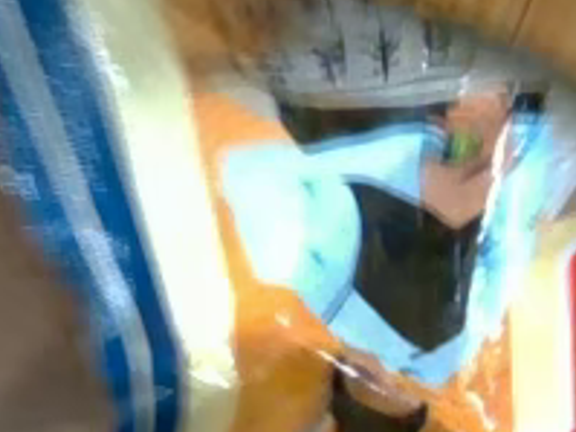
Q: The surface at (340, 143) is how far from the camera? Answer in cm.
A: That's 12.7 centimetres.
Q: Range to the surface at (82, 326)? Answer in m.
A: Roughly 0.159 metres from the viewpoint.
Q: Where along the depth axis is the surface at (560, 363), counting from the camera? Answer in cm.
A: Looks like 13.9 centimetres.
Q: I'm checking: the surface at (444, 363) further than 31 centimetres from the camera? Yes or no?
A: No.
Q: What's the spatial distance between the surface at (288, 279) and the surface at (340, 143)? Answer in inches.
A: Around 0.9 inches, point to point.
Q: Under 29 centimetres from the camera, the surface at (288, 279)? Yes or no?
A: Yes.
